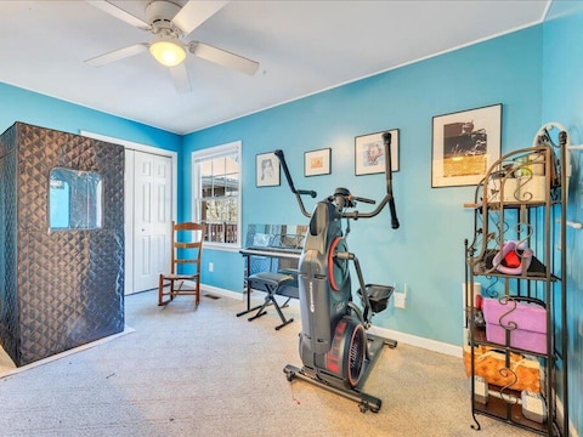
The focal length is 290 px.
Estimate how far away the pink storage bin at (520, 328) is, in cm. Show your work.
Edges: (485, 326), (547, 326)
Real span ≈ 32.8 cm
Span in pixels = 547 − 485 = 62 px
Distance = focal length × real span ÷ span in pixels = 290 × 32.8 ÷ 62 = 153.4 cm
